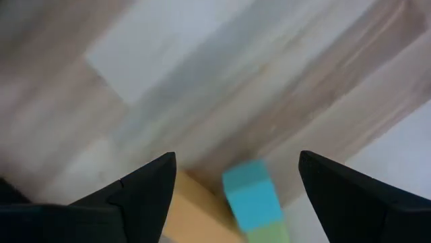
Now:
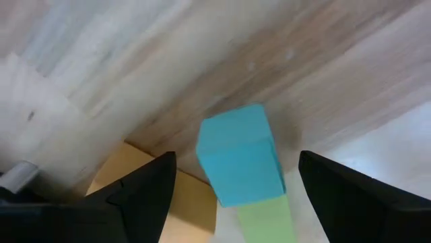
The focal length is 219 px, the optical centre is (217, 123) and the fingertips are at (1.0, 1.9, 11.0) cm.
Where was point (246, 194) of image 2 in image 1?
[260, 217]
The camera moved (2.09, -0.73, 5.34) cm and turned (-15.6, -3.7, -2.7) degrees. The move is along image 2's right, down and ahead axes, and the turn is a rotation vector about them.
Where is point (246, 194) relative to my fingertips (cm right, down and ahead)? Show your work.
In image 1: (260, 217)
Lens distortion: small
Corrected for the turn = (260, 217) rotated by (15.6, 3.7, 2.7) degrees = (268, 155)
Disparity in y = 155 − 194 = -39 px
Pixels from centre = 155 − 123 = 32 px
Depth = (focal length × move down − pixels from centre × move ahead) / disparity = (219 × (-0.73) − 32 × 5.34) / (-39) = (-159.87 − 170.88) / (-39) = -330.75 / (-39) = 8.5 cm
Right of the camera = (x − centre x) × depth / focal length = (246 − 217) × 8.5 / 219 = 1.1 cm
Down from the camera = (y − centre y) × depth / focal length = (194 − 123) × 8.5 / 219 = 2.8 cm
From the fingertips = (right, down, depth) − fingertips = (1.1, 2.8, 8.5) − (1.0, 1.9, 11.0) = (0.1, 0.9, -2.5) cm
Between the fingers? maybe
